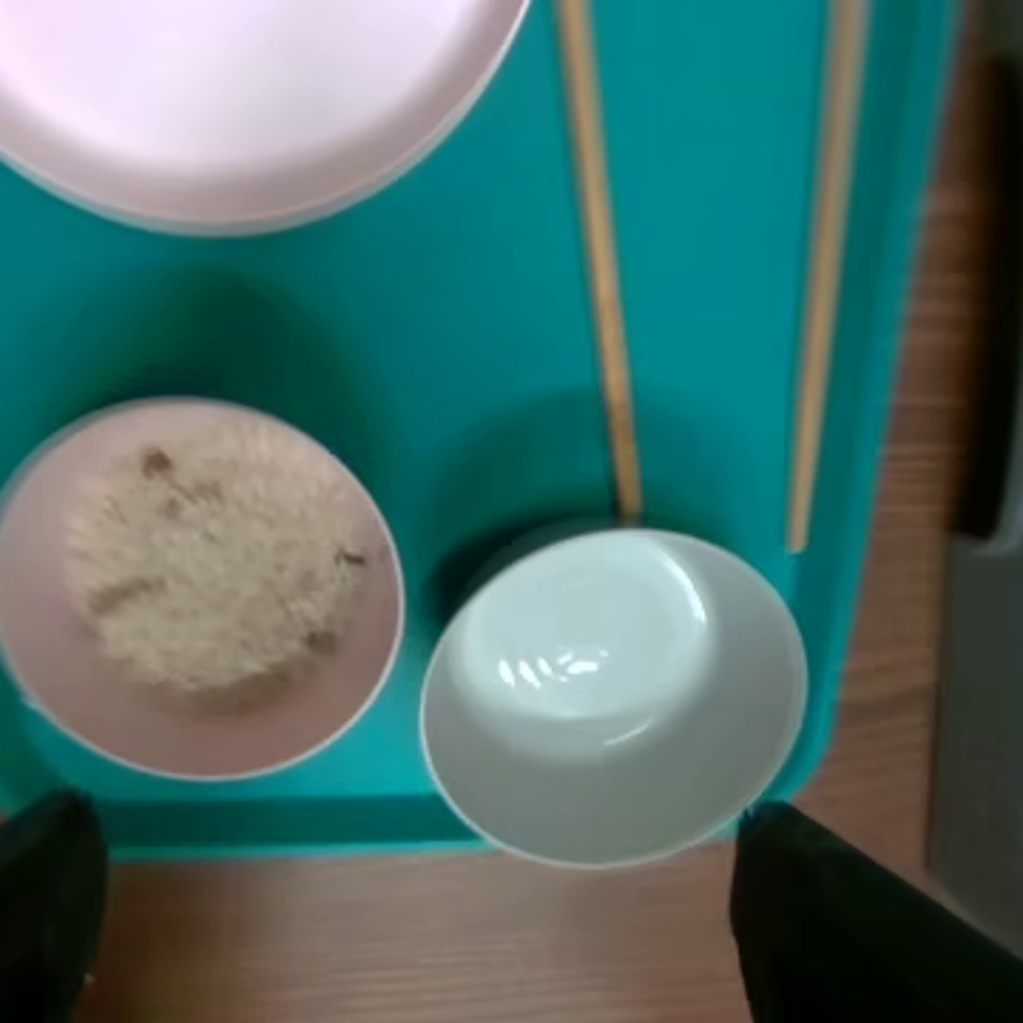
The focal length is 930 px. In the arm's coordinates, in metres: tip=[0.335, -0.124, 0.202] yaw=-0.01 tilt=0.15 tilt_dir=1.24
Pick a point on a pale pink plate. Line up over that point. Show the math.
Pale pink plate: pixel (183, 743)
Where the gripper would land: (390, 413)
Error right in the image ≈ -0.068 m
Error up in the image ≈ -0.102 m
Image right, in the arm's axes = (cos(yaw), sin(yaw)) = (cos(-0.01), sin(-0.01)) = (1.000, -0.010)
Image up, in the arm's axes = (-sin(yaw), cos(yaw)) = (0.010, 1.000)
Move = error right × image right + error up × image up = -0.068 × (1.000, -0.010) + (-0.102) × (0.010, 1.000) = (-0.069, -0.101) m
Target = tip + move = (0.335, -0.124) + (-0.069, -0.101) = (0.266, -0.225) m
Distance to move = √((-0.069)² + (-0.101)²) = 0.122 m
Lined up before moving (within 0.02 m)? 0.122 ≥ 0.02, so no
